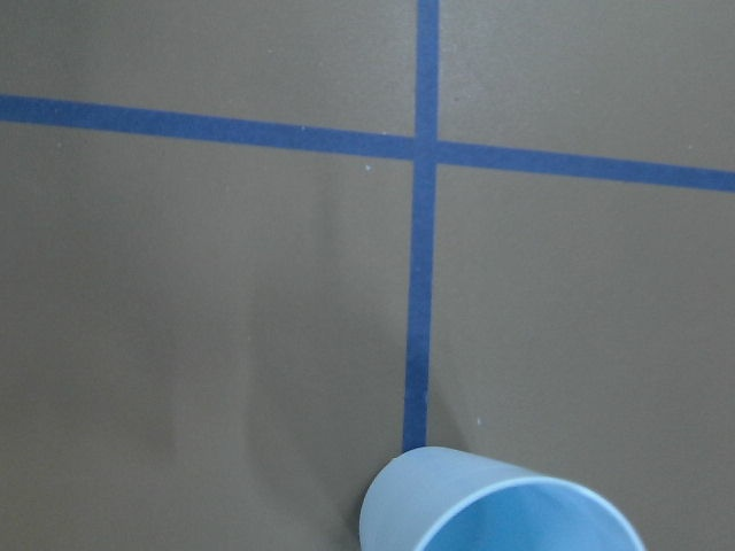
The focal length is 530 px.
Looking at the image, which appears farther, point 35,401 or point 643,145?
point 643,145

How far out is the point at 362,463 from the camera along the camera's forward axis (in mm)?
219

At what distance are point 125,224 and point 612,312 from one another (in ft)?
0.702

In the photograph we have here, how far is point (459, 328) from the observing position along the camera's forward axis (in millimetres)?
231

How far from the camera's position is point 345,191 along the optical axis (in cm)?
22.5

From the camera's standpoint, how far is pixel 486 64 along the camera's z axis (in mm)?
242

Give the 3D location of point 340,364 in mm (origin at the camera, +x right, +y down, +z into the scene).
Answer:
(-11, 36, 220)

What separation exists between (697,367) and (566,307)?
0.074m

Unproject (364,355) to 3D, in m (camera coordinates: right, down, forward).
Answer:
(-0.001, 0.032, 0.222)

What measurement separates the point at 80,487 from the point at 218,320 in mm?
79

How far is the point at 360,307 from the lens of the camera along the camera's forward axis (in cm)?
22.3

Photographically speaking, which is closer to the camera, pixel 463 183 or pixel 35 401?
pixel 35 401

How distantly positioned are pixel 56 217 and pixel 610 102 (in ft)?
0.808

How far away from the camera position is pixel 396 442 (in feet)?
0.729

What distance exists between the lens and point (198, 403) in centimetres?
20.8

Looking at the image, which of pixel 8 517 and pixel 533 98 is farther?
pixel 533 98

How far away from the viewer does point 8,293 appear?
7.76 inches

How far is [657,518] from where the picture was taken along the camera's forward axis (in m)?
0.244

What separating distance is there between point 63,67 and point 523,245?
0.202 meters

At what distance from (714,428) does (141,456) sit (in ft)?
0.841

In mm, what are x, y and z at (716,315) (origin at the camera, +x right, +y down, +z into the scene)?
(168, 18, 257)
